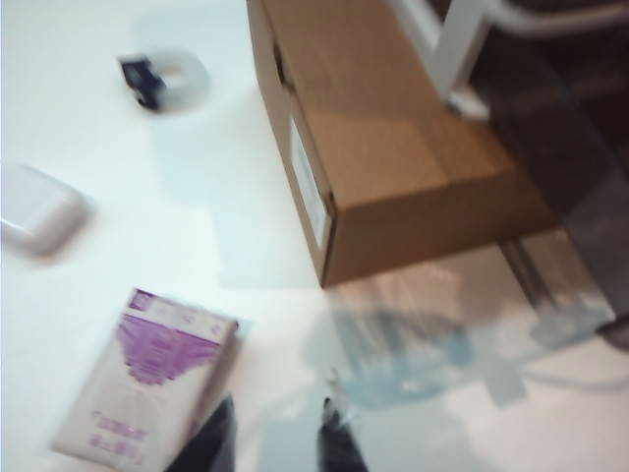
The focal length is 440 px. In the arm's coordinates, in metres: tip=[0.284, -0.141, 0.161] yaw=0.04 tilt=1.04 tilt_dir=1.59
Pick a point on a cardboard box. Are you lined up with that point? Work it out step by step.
Cardboard box: pixel (400, 182)
Spot straight below the gripper: (288, 462)
Gap right in the picture ≈ 0.041 m
Gap up in the picture ≈ 0.097 m
Picture right, in the arm's axes = (cos(yaw), sin(yaw)) = (cos(0.04), sin(0.04)) = (0.999, 0.040)
Picture up, in the arm's axes = (-sin(yaw), cos(yaw)) = (-0.040, 0.999)
Move = gap right × picture right + gap up × picture up = 0.041 × (0.999, 0.040) + 0.097 × (-0.040, 0.999) = (0.037, 0.099) m
New position = tip + move = (0.284, -0.141) + (0.037, 0.099) = (0.321, -0.042) m
Length of the move = √(0.037² + 0.099²) = 0.106 m
Lined up (within 0.02 m)? 0.106 ≥ 0.02, so no
